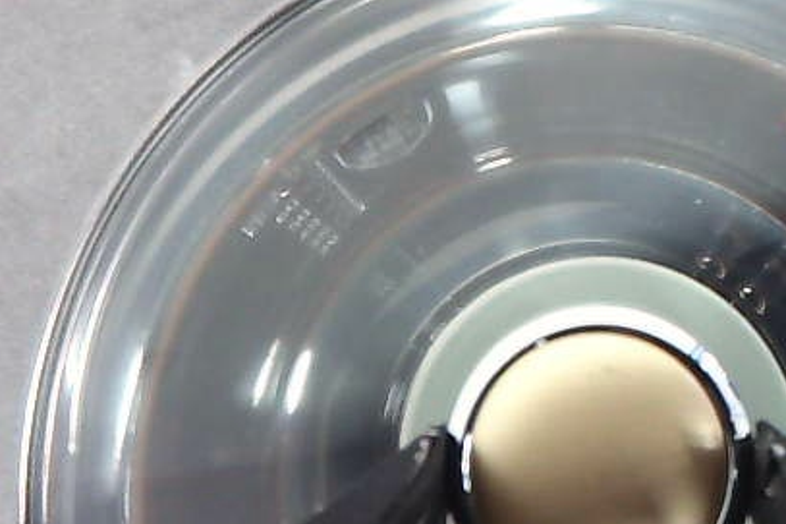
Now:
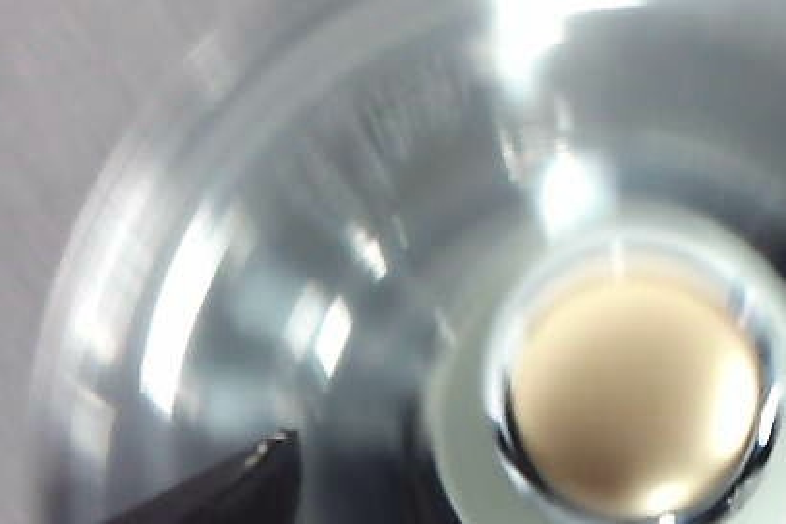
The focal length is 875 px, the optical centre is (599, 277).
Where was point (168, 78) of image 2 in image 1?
[138, 93]
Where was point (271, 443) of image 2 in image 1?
on the gripper
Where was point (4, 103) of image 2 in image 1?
out of view
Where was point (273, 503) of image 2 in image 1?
on the gripper
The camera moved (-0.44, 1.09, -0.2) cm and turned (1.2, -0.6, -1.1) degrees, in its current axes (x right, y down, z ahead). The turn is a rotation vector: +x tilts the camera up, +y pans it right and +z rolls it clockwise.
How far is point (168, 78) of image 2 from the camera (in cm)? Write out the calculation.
Same point in image 1: (138, 93)
Lens distortion: small
With the camera's turn undone = (138, 93) rotated by (-1.2, 0.6, 1.1) degrees = (155, 104)
Disparity in y = 104 - 78 = 26 px
Pixels from centre = 104 - 277 = -173 px
Depth = (focal length · move down - pixels from centre · move ahead) / disparity = (875 · 1.09 - (-173) · (-0.2)) / 26 = (953.75 - 34.6) / 26 = 919.15 / 26 = 35.4 cm
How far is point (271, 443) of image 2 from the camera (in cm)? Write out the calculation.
Same point in image 1: it moves with the camera, so can't triangulate
Estimated depth ≈ 12.4 cm
